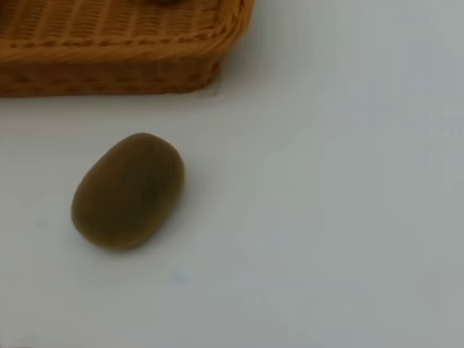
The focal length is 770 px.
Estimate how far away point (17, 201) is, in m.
0.50
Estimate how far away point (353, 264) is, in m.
0.45
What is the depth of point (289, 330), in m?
0.42
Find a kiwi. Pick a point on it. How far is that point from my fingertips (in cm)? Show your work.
Where the fingertips would meet: pixel (263, 341), depth ≈ 12.0 cm
Kiwi: pixel (127, 191), depth ≈ 45.5 cm
Ahead = object depth - fingertip depth = 45.5 - 12.0 = 33.5 cm
Right of the fingertips ≈ -7.3 cm
Down from the fingertips ≈ -0.6 cm
Straight-line distance = √(ahead² + right² + down²) = √(33.5² + (-7.3)² + (-0.6)²) = 34.3 cm
